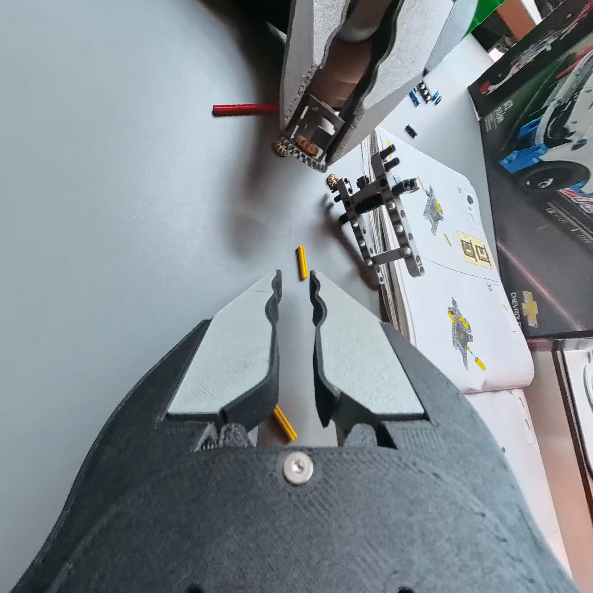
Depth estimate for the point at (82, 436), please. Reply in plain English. 99 mm from the camera.
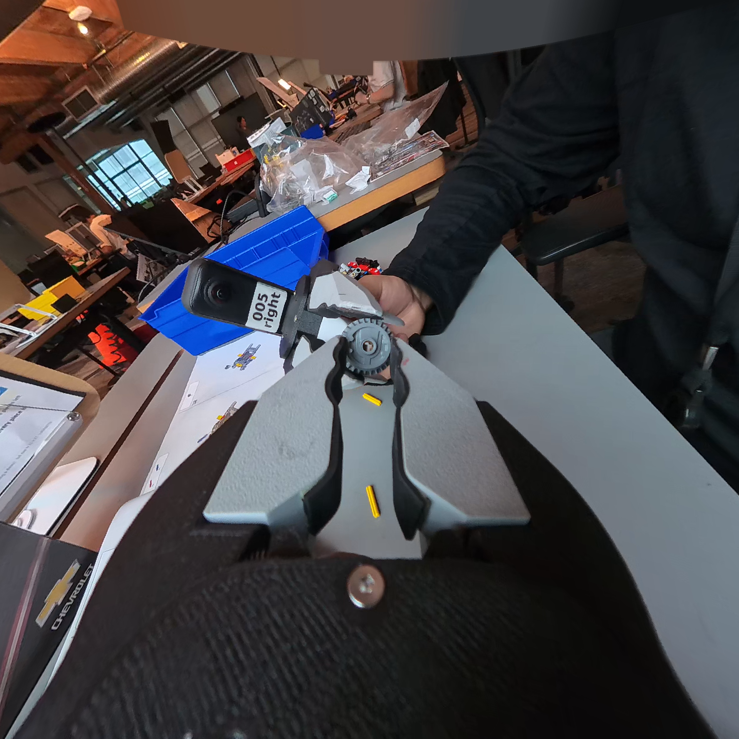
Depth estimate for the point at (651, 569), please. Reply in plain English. 146 mm from the camera.
